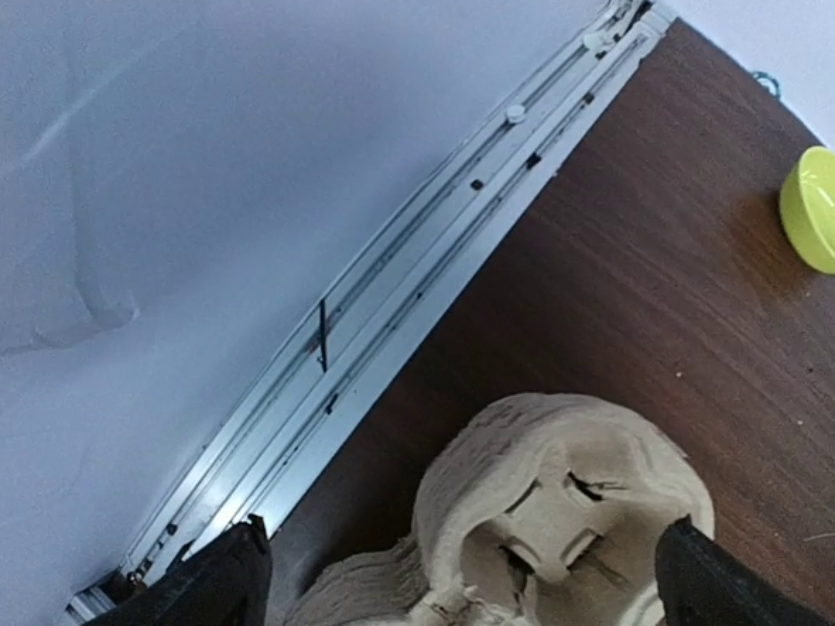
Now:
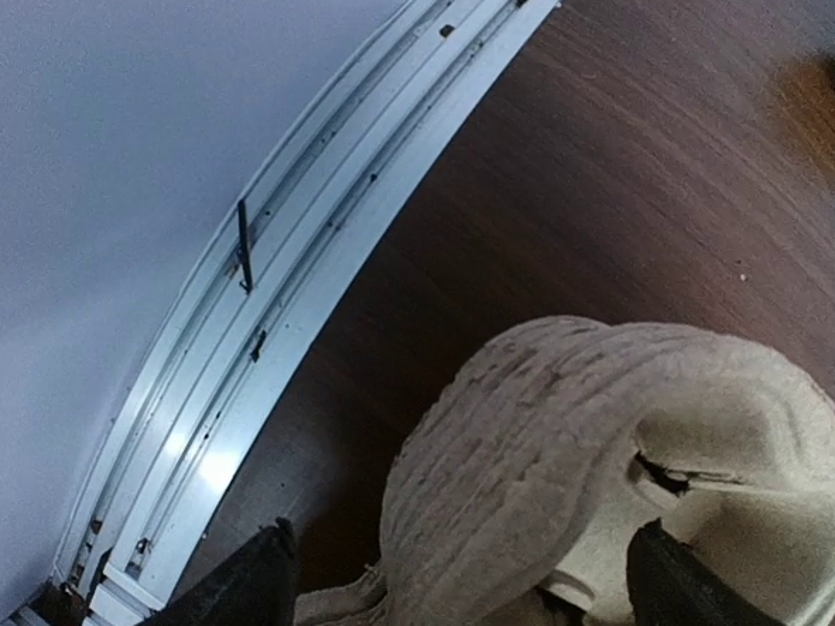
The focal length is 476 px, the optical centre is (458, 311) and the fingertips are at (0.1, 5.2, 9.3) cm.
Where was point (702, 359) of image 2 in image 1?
[590, 410]
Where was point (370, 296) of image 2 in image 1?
[415, 376]
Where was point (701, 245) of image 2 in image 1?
[645, 350]
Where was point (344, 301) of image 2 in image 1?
[397, 379]
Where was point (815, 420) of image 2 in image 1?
[660, 450]
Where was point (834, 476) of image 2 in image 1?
[677, 486]
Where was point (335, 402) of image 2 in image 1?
[387, 442]
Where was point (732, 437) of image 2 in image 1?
[613, 457]
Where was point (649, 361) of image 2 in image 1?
[561, 409]
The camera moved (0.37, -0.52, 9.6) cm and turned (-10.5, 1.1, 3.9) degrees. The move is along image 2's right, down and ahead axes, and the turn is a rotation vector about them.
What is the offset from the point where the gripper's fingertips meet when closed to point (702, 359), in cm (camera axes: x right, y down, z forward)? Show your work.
Same point in image 1: (590, 410)
Lens distortion: too large to triangulate
Depth ≈ 7.5 cm
Right of the camera ≈ 4.2 cm
Down from the camera ≈ 0.8 cm
From the fingertips = (right, down, depth) − fingertips = (4.2, 0.8, 7.5) − (0.1, 5.2, 9.3) = (4.1, -4.4, -1.8) cm
Is that point where the fingertips would close? no
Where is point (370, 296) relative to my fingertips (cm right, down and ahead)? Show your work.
Same point in image 1: (415, 376)
Lens distortion: small
Without the rotation = (415, 376) rotated by (10.5, -1.1, -3.9) degrees = (408, 292)
Disparity in x = 408 − 370 = 38 px
Pixels from centre = 408 − 458 = -50 px
Depth = (focal length × move right − pixels from centre × move ahead) / disparity = (476 × 0.37 − (-50) × 9.6) / 38 = (176.12 − (-480)) / 38 = 656.12 / 38 = 17.3 cm
Right of the camera = (x − centre x) × depth / focal length = (370 − 458) × 17.3 / 476 = -3.2 cm
Down from the camera = (y − centre y) × depth / focal length = (296 − 311) × 17.3 / 476 = -0.5 cm
From the fingertips = (right, down, depth) − fingertips = (-3.2, -0.5, 17.3) − (0.1, 5.2, 9.3) = (-3.3, -5.7, 8.0) cm
Is that point where the fingertips would close? no
